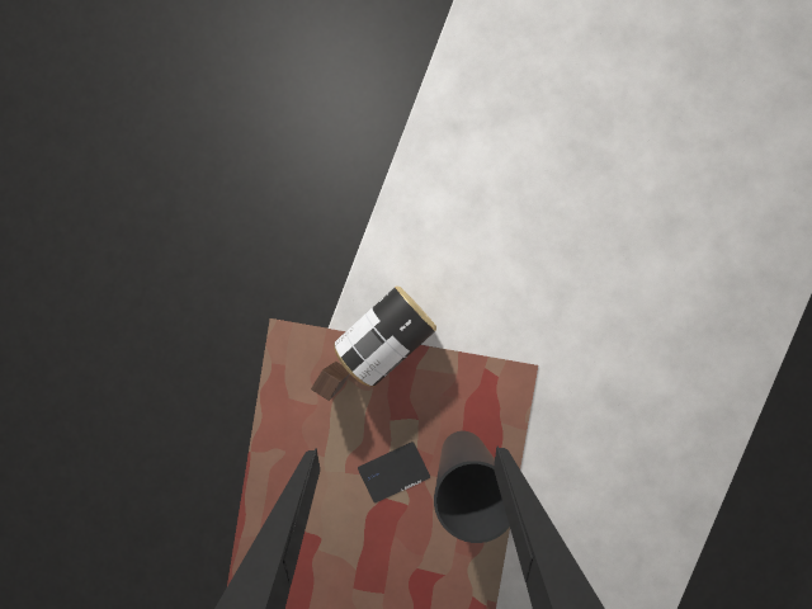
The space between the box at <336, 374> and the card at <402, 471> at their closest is 106 mm.
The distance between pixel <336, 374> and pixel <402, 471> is 166 mm.
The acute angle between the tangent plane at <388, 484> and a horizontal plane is 0°.
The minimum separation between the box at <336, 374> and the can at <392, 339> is 17 mm.
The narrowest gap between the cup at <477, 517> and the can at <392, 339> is 114 mm.
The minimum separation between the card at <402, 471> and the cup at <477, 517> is 24 mm.
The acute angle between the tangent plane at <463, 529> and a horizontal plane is 83°.
